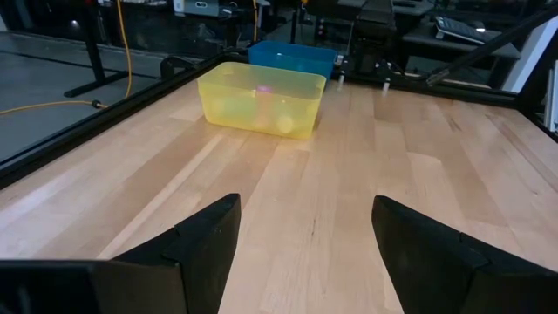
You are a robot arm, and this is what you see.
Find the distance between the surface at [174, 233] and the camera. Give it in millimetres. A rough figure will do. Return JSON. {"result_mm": 73}
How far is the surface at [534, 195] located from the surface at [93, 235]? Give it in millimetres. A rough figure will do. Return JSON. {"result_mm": 533}
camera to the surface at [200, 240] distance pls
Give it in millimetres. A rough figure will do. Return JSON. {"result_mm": 70}
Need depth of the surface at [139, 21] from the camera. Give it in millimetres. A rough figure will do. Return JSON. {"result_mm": 3322}
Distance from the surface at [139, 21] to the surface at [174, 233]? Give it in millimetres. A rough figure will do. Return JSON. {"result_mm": 4006}
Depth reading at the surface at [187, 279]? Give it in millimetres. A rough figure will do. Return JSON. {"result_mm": 63}
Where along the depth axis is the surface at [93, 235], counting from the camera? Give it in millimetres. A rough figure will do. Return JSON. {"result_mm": 262}
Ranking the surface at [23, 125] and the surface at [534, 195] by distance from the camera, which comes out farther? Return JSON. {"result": "surface at [23, 125]"}
